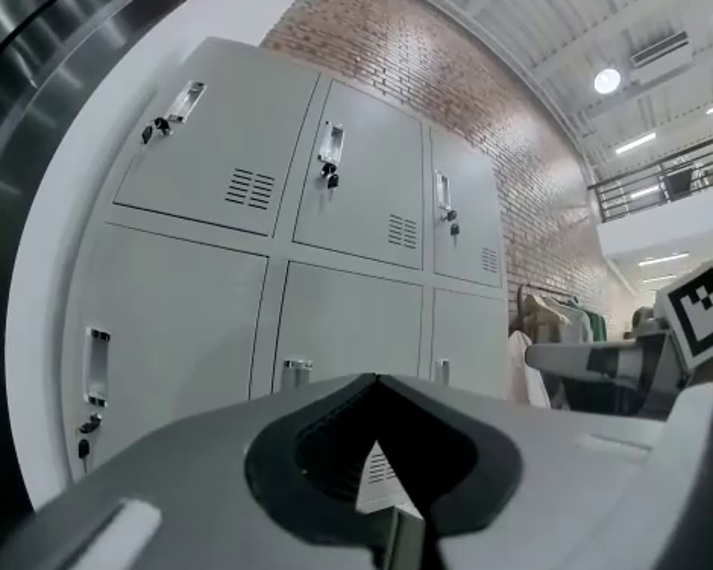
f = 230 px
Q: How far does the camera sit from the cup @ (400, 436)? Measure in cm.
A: not visible
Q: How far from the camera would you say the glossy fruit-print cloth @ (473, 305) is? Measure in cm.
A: no glossy fruit-print cloth in view
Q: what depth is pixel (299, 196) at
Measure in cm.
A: 32 centimetres
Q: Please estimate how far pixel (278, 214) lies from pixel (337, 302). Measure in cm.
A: 15 centimetres
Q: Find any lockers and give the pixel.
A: (332, 235)
